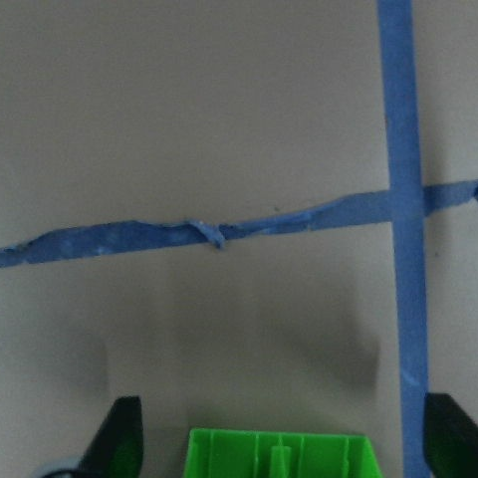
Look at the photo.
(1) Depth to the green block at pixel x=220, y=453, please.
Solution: 6.2 inches, roughly.
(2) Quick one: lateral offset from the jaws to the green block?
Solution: It comes to 0.8 inches to the left.
